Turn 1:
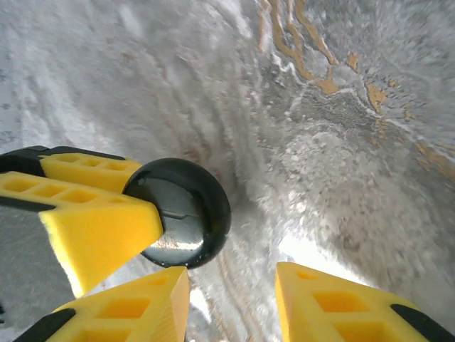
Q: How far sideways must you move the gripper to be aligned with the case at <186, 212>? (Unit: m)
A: Left: 0.018 metres
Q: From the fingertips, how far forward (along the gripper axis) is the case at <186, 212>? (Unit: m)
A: 0.023 metres
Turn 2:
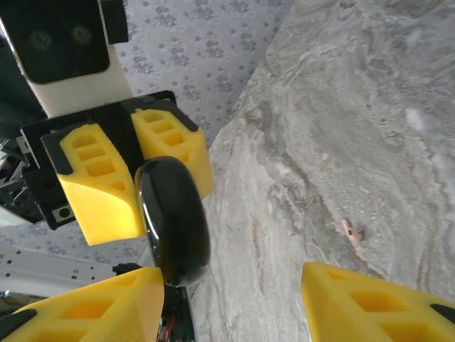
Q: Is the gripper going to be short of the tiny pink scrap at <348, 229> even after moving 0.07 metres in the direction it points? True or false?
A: True
